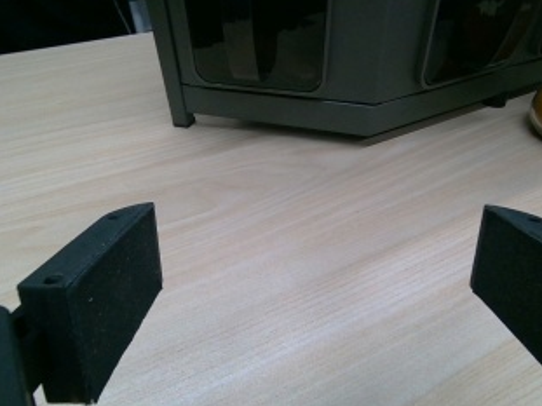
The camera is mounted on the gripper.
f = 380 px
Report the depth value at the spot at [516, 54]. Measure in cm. Approximately 26.6 centimetres
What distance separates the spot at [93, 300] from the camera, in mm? Approximately 70 millimetres
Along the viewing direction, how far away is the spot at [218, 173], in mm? Approximately 231 millimetres
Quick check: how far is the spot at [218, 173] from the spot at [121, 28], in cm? Approximately 235.4 centimetres
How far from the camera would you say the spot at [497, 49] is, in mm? Approximately 237 millimetres
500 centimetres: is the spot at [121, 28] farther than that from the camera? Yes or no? No
